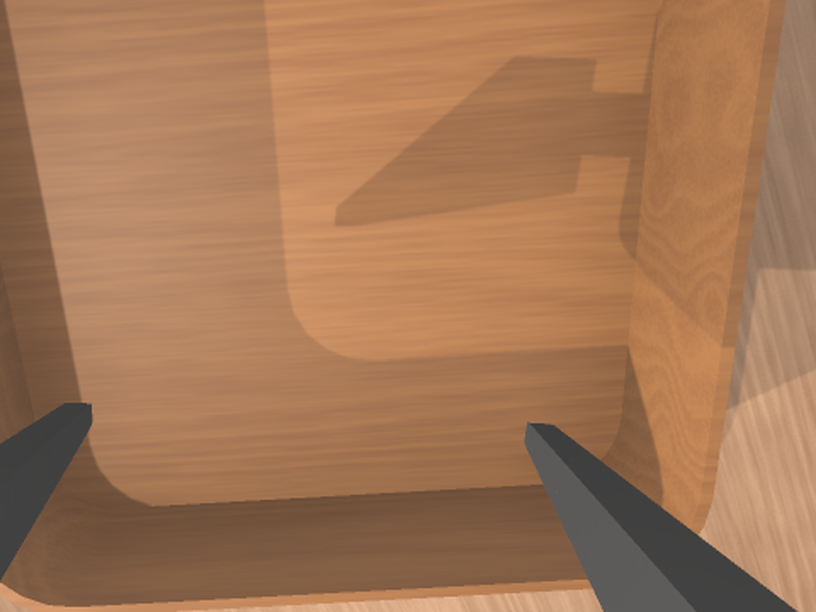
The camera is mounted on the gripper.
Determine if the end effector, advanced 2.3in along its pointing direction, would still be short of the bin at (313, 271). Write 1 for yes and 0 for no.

1

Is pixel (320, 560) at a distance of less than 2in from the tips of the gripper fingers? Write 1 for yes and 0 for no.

0

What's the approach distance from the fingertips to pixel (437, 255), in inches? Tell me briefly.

3.8in forward.

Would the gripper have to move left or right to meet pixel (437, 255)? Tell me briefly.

Going by the photo, right.

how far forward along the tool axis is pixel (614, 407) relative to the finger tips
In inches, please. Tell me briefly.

Close to 3.9in.

